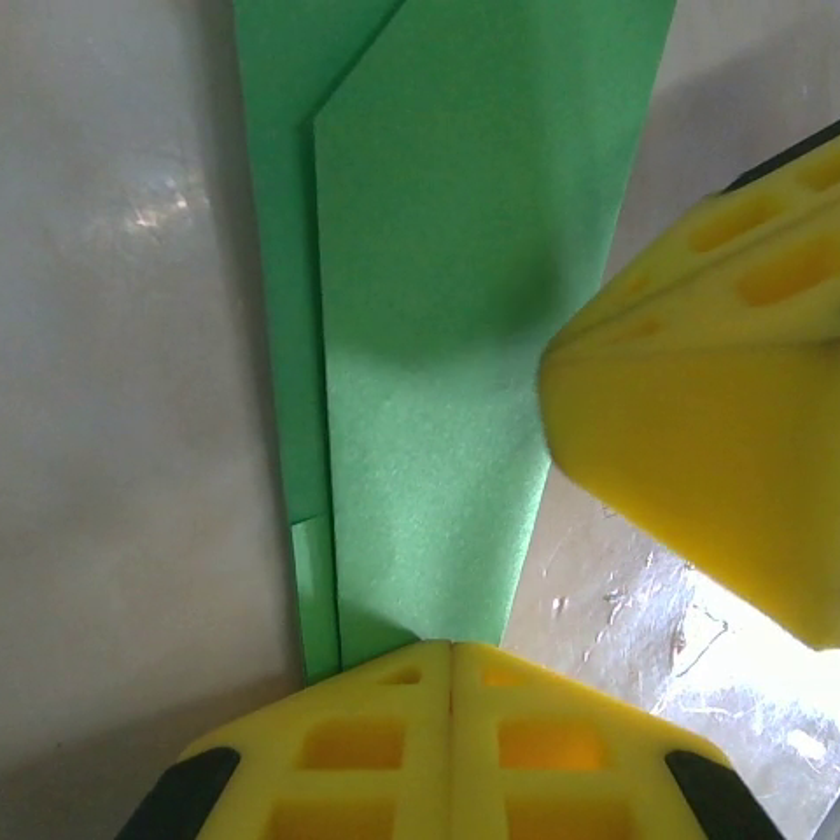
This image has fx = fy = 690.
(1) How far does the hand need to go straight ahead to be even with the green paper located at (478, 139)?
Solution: 1.8 centimetres.
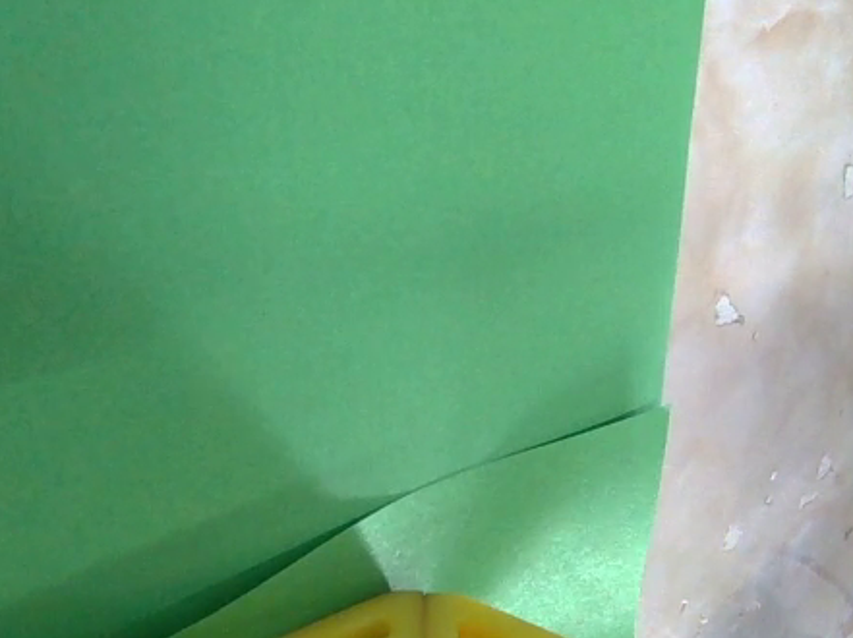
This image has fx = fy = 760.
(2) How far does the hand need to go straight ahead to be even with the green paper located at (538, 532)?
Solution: 1.7 centimetres.
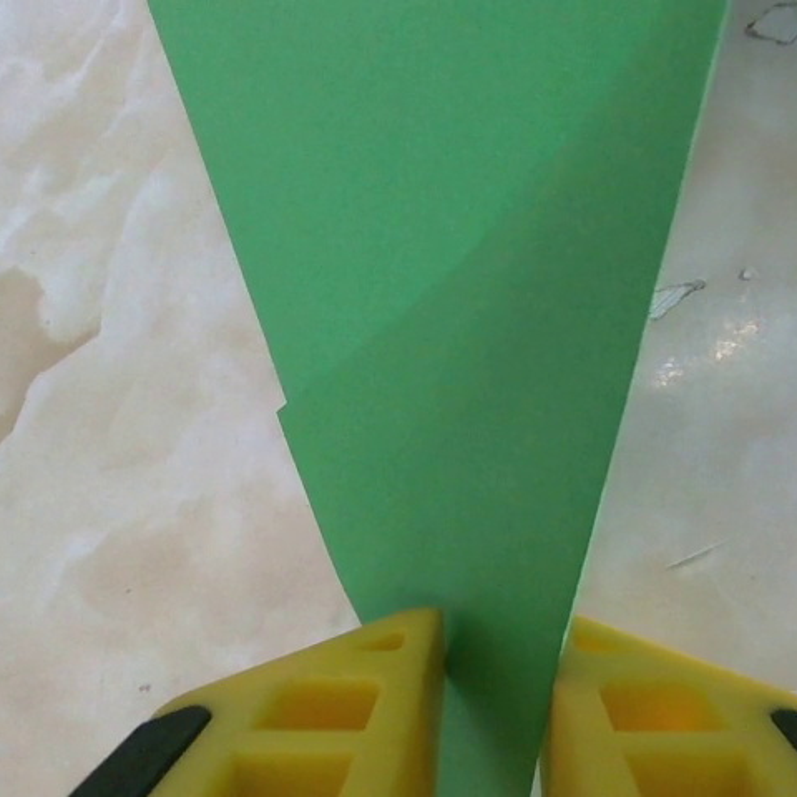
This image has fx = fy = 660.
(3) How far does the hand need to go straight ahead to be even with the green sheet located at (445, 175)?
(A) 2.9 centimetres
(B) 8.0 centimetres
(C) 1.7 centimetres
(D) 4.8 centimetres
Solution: (D)
